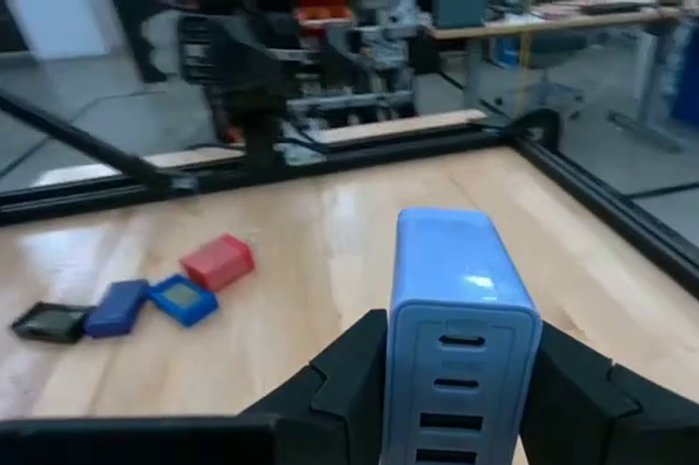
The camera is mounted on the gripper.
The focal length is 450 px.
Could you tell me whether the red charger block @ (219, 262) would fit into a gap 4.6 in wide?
Yes
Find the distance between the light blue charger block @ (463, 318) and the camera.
3.0 in
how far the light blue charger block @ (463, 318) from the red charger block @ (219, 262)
15.6 in
